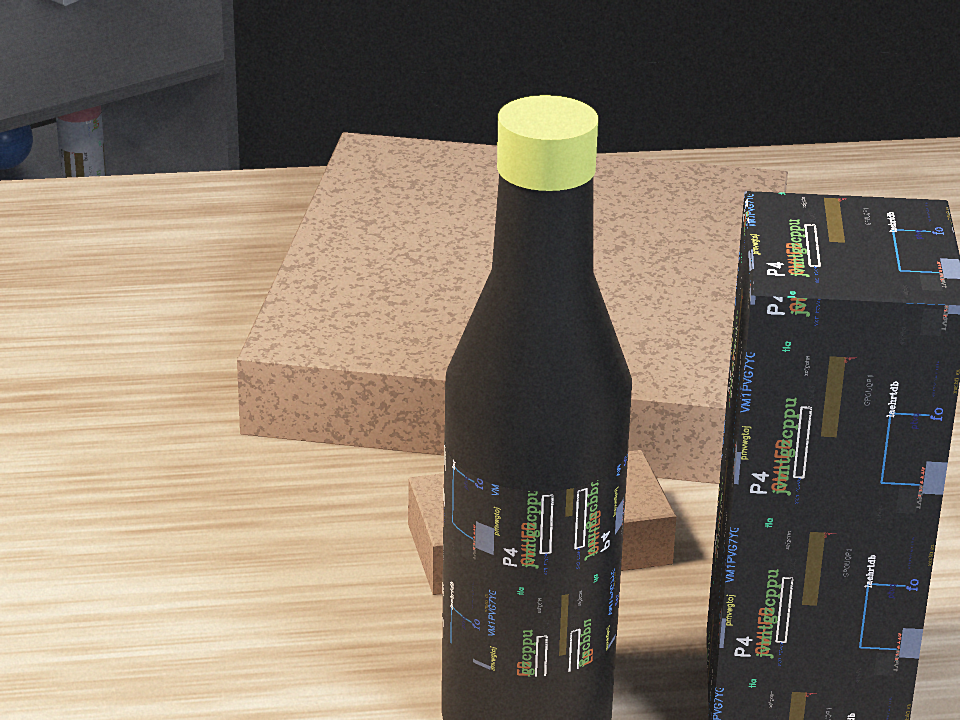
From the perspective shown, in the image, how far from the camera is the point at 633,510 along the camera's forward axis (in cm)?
89.7

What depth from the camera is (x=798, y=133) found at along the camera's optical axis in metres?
2.705

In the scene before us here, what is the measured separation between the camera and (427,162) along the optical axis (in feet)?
3.635

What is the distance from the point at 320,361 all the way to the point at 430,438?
0.055 meters

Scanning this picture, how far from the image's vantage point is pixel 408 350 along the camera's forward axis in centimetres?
96.6

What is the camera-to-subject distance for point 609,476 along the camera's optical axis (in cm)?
75.9

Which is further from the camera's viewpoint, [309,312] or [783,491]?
[309,312]

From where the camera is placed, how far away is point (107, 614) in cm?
87.7

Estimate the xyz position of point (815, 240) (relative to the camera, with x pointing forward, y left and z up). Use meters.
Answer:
(0.747, -0.106, 0.038)

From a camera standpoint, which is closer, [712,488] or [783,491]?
[783,491]

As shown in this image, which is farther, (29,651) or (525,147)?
(29,651)

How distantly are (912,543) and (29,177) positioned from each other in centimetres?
191.3

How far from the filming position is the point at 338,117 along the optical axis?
271.9 centimetres

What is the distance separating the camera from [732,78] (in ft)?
9.274

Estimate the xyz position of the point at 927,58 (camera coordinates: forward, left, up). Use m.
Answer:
(2.885, -0.544, 0.366)

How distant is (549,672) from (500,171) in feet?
0.579

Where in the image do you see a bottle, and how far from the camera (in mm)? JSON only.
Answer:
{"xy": [536, 445], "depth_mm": 740}

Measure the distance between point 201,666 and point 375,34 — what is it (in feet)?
6.975
